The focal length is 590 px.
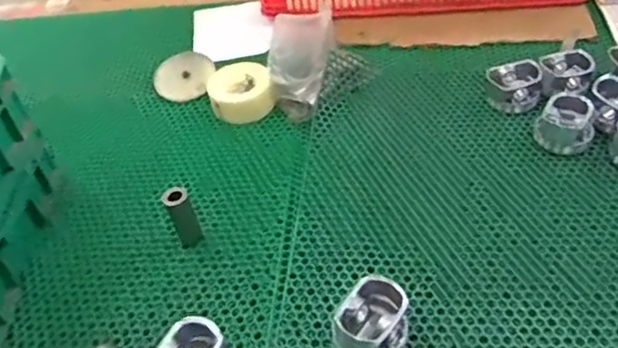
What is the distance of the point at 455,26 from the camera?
100.2 centimetres

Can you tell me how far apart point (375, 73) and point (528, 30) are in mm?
309

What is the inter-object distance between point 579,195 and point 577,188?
0.011 meters

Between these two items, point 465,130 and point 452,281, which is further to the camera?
point 465,130

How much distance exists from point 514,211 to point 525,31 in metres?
0.436

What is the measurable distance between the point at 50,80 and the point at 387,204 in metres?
0.684

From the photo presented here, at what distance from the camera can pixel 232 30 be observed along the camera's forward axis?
1069 millimetres

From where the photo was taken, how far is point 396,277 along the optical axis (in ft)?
2.170

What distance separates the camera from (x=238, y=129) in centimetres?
87.5

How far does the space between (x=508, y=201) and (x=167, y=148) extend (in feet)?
1.576

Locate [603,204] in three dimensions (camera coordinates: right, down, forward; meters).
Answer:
(0.349, 0.036, 0.683)

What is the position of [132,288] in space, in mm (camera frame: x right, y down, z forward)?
(-200, 130, 703)

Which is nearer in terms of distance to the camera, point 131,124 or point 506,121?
point 506,121

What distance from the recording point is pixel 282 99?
0.864m

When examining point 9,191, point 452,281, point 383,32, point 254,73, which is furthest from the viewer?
point 383,32

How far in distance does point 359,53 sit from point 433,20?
0.578 ft

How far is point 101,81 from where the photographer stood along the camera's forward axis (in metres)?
1.034

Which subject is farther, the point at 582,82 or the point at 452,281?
the point at 582,82

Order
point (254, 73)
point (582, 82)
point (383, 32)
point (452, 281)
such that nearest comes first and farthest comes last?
point (452, 281), point (582, 82), point (254, 73), point (383, 32)

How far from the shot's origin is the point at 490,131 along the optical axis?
80.1 centimetres

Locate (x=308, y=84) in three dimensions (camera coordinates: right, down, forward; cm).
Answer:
(0.0, -13.0, 85.4)

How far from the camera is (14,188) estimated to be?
724 millimetres

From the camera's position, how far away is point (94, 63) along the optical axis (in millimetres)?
1094
